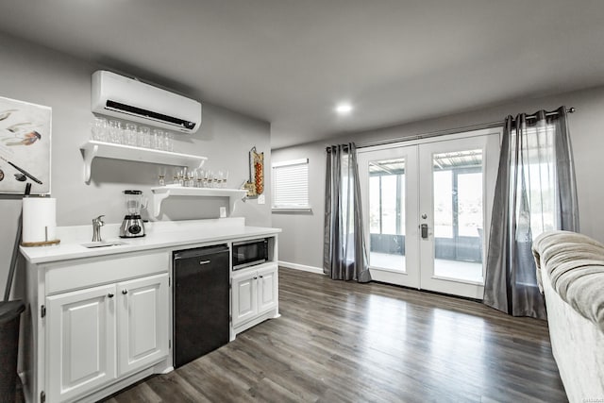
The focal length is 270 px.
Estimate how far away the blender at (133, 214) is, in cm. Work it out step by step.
Edge pixels: (132, 189), (132, 238)
Actual size ≈ 40.8 cm
Apparent size = 238 - 189 = 49 px
Distance = focal length * actual size / apparent size = 270 * 40.8 / 49 = 224.8 cm
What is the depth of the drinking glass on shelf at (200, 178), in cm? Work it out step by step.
Edge pixels: (200, 168), (200, 187)
Actual size ≈ 19.1 cm
Apparent size = 187 - 168 = 19 px
Distance = focal length * actual size / apparent size = 270 * 19.1 / 19 = 271.4 cm
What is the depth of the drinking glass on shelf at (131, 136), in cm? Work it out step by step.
Edge pixels: (131, 123), (130, 145)
Actual size ≈ 18.5 cm
Apparent size = sqrt((131 - 130)^2 + (145 - 123)^2) = 22 px
Distance = focal length * actual size / apparent size = 270 * 18.5 / 22 = 227.0 cm
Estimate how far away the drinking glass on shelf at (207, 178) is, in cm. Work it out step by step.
Edge pixels: (207, 170), (207, 187)
Actual size ≈ 18.1 cm
Apparent size = 187 - 170 = 17 px
Distance = focal length * actual size / apparent size = 270 * 18.1 / 17 = 287.5 cm
